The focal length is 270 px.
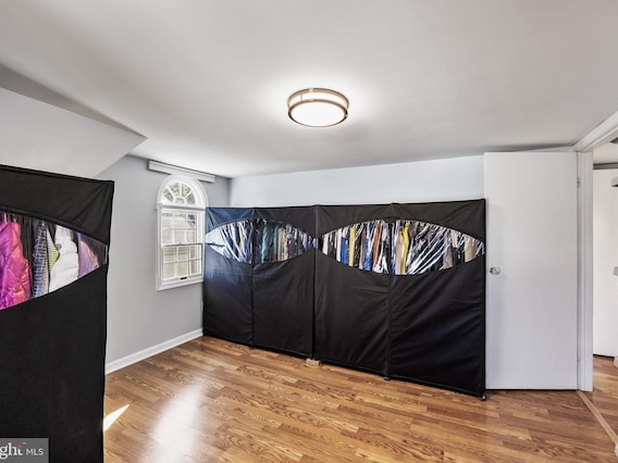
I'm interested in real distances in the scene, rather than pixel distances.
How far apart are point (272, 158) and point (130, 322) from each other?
2.38 meters

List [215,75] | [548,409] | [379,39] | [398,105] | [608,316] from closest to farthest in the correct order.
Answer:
[379,39], [215,75], [398,105], [548,409], [608,316]

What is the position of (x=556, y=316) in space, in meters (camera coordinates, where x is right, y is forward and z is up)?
(2.18, 2.24, -0.75)

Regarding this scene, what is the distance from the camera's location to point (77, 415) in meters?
1.20

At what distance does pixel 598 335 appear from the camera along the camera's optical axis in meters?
2.89

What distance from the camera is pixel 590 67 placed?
1.25 m

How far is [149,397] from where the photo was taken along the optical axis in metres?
2.38

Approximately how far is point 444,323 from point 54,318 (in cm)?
265

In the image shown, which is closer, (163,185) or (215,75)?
(215,75)

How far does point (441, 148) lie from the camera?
99.8 inches

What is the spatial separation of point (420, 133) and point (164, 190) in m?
3.02

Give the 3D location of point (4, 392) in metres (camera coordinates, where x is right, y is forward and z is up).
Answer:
(-1.06, 0.99, -0.57)

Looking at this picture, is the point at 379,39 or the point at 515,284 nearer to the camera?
the point at 379,39

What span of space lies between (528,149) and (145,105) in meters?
3.27

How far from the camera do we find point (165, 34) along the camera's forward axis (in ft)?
3.75

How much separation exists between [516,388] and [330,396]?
66.2 inches

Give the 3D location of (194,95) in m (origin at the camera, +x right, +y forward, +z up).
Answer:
(-0.68, 1.65, 0.82)

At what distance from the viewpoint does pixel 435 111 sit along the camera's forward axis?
5.80 feet

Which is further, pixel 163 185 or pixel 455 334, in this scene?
pixel 163 185

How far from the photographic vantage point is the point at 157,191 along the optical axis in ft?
10.8

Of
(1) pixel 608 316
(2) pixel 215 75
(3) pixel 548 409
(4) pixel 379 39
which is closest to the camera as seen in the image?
(4) pixel 379 39

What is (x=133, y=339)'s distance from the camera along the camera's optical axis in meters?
3.04

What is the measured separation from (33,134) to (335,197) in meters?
2.68
